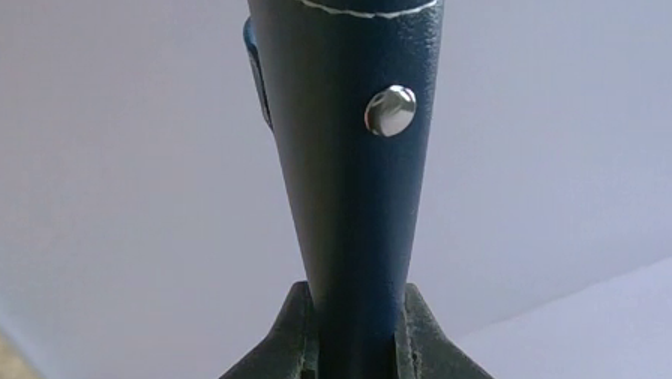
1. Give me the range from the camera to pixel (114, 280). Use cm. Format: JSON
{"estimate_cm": 70.9}
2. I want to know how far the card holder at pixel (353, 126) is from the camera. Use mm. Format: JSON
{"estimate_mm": 79}
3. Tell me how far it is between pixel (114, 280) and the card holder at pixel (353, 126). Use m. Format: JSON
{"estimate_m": 0.683}
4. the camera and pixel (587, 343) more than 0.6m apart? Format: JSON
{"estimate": true}
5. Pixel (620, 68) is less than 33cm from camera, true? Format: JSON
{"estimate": false}
